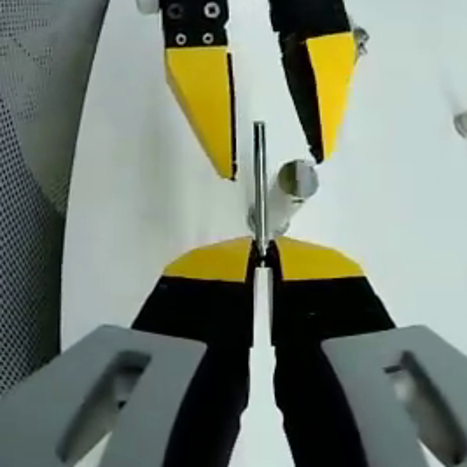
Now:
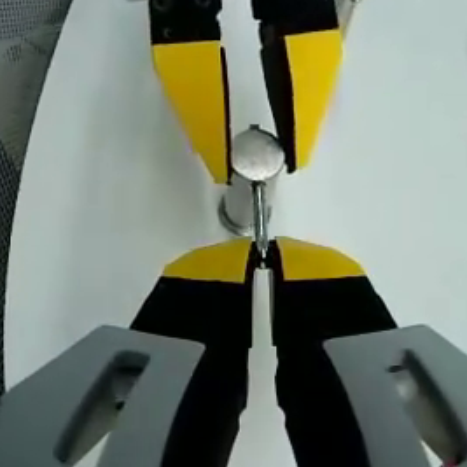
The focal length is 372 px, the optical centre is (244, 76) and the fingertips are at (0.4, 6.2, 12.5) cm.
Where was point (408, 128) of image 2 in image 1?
[394, 154]
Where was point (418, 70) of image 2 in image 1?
[404, 105]
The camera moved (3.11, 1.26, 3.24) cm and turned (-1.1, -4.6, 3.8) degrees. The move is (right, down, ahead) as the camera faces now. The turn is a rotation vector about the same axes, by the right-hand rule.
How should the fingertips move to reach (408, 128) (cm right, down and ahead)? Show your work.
Match in image 1: (394, 154)
Lens distortion: noticeable, but triangulation still works here
Corrected for the turn = (394, 154) rotated by (1.1, 4.6, -3.8) degrees = (434, 138)
Shift in x = 434 - 408 = 26 px
Pixels from centre = 434 - 244 = 190 px
Depth = (focal length * move right - pixels from centre * move ahead) / shift = (372 * 3.11 - 190 * 3.24) / 26 = (1156.92 - 615.6) / 26 = 541.32 / 26 = 20.8 cm
Right of the camera ≈ 9.9 cm
Down from the camera ≈ 3.2 cm
From the fingertips = (right, down, depth) - fingertips = (9.9, 3.2, 20.8) - (0.4, 6.2, 12.5) = (9.5, -3.0, 8.3) cm
Would closing now pinch that exact spot? no
